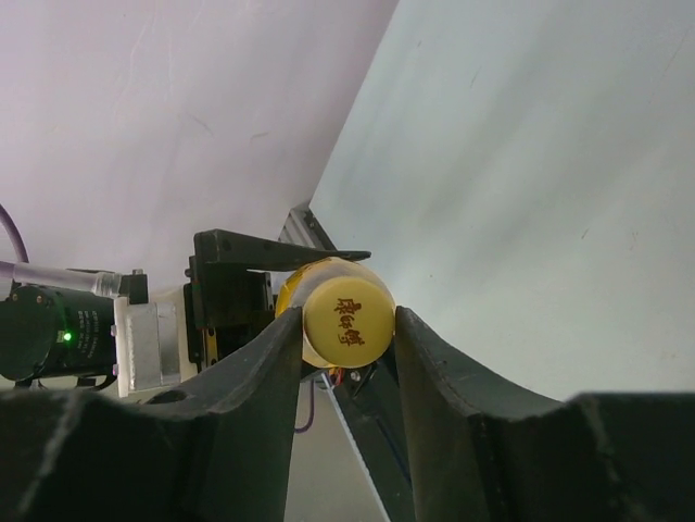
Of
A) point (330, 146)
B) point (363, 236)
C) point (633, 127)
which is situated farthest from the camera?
point (330, 146)

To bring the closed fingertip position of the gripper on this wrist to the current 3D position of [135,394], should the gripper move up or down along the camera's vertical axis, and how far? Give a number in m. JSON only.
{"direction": "down", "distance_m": 0.051}

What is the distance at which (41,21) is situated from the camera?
1.788ft

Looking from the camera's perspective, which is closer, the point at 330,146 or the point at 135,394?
the point at 135,394

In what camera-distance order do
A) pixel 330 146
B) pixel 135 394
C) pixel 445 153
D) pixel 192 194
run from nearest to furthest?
1. pixel 135 394
2. pixel 445 153
3. pixel 192 194
4. pixel 330 146

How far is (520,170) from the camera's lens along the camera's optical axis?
430 mm

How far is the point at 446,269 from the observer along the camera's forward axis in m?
0.495

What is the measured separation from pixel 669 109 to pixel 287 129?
1.904 feet

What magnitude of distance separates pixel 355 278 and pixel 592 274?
296 mm

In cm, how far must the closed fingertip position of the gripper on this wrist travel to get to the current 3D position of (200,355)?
15.8

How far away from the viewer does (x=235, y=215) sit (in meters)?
0.821

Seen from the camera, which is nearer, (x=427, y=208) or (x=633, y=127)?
(x=633, y=127)

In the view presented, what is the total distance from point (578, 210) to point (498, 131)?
13.5 centimetres

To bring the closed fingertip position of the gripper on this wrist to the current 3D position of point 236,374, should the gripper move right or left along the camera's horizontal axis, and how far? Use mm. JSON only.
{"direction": "left", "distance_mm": 22}

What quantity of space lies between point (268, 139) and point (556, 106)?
1.640ft

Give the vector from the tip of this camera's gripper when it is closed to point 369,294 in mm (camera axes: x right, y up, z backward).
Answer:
(7, 7, 12)

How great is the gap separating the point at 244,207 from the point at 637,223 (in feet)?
2.151

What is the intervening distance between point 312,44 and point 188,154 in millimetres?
277

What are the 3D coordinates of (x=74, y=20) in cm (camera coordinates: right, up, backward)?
(-36.9, 32.3, -55.8)

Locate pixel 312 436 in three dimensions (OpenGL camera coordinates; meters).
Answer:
(-0.065, -0.278, -0.681)

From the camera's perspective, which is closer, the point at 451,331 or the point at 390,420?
the point at 451,331

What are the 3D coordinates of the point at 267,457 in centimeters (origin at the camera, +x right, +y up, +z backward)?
(-1.7, -3.9, -8.5)

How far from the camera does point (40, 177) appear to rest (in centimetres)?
64.6

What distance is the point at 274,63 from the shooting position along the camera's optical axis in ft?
2.262

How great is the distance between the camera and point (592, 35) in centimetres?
38.6

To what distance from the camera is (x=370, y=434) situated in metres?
0.557

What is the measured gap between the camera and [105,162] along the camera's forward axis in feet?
2.204
